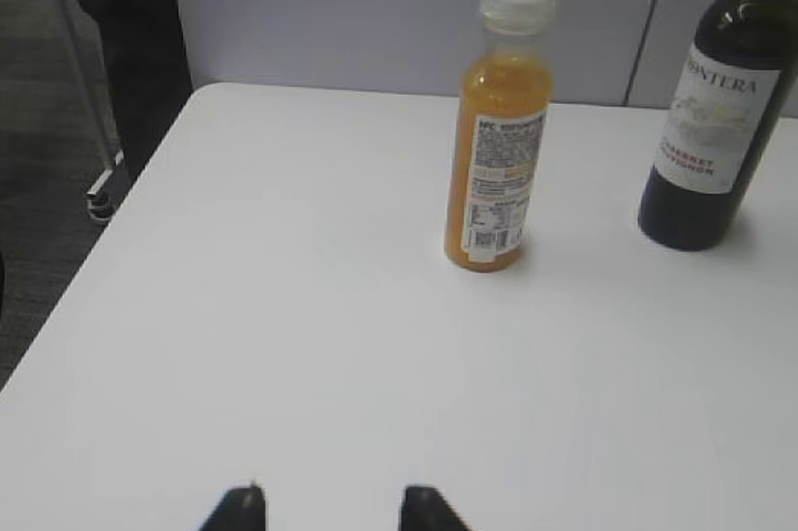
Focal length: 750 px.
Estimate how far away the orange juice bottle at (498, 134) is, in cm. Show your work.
True span: about 5.0 cm
Edges: (457, 130), (541, 139)
Span in pixels = sqrt((541 - 457)^2 + (139 - 130)^2) = 84 px
Depth = focal length * true span / span in pixels = 750 * 5.0 / 84 = 44.6 cm
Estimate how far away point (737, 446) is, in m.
0.411
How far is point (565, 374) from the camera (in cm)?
45.0
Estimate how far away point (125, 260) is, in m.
0.533
